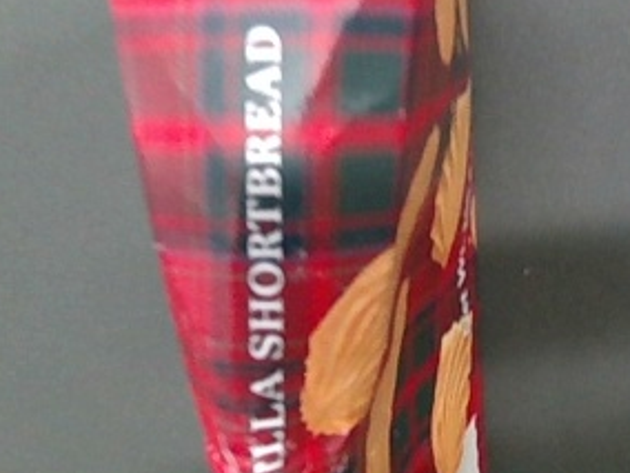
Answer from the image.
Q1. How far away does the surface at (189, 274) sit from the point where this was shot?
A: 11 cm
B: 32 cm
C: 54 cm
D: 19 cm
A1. A: 11 cm

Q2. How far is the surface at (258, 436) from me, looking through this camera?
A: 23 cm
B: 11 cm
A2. B: 11 cm

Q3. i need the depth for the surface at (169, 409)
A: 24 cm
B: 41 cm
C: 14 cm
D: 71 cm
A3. A: 24 cm

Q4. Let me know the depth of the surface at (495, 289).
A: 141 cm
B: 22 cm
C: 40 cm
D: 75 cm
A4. B: 22 cm

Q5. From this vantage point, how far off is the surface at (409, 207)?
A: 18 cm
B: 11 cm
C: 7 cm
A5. B: 11 cm

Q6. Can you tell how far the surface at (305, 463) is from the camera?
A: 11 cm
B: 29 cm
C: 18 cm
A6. A: 11 cm

